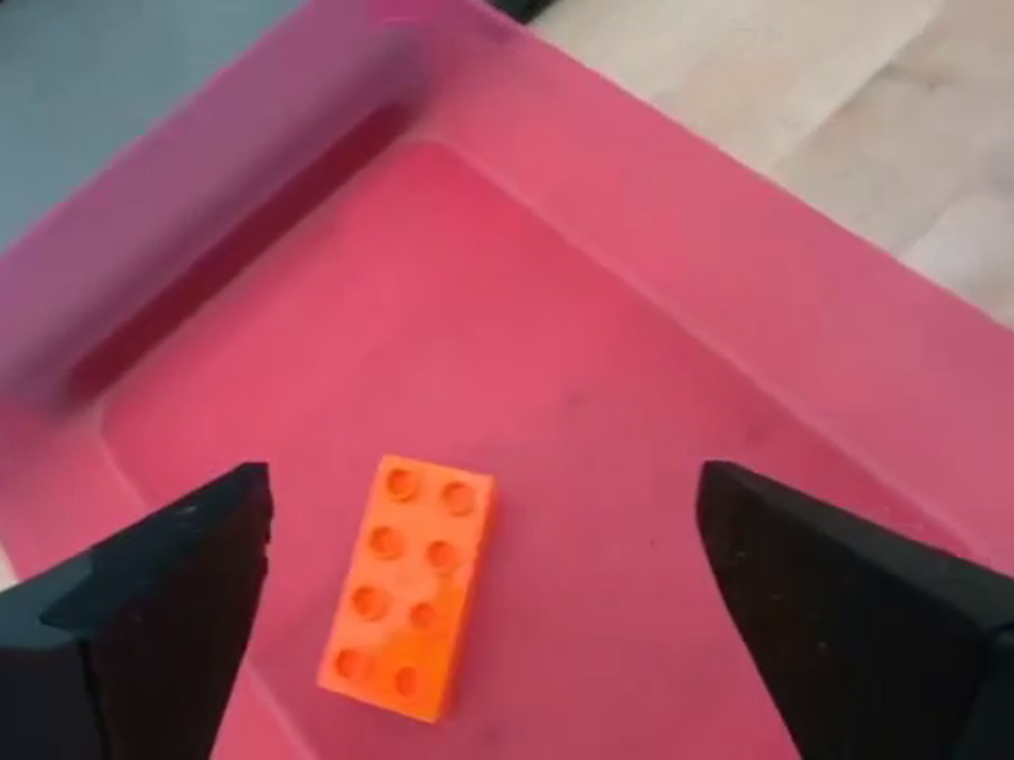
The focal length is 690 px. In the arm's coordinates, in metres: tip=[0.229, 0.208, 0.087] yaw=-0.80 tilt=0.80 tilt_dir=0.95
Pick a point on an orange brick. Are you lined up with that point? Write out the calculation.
Orange brick: at (406, 583)
Where the gripper would land if lowered straight down: (519, 594)
Error right in the picture: about -0.028 m
Error up in the picture: about 0.001 m
Picture right, in the arm's axes = (cos(yaw), sin(yaw)) = (cos(-0.80), sin(-0.80)) = (0.697, -0.717)
Picture up, in the arm's axes = (-sin(yaw), cos(yaw)) = (0.717, 0.697)
Move = error right * picture right + error up * picture up = -0.028 * (0.697, -0.717) + 0.001 * (0.717, 0.697) = (-0.019, 0.021) m
Goal = tip + move = (0.229, 0.208) + (-0.019, 0.021) = (0.210, 0.229) m
Distance to move = sqrt((-0.019)^2 + 0.021^2) = 0.028 m
Lined up (within 0.02 m)? 0.028 >= 0.02, so no
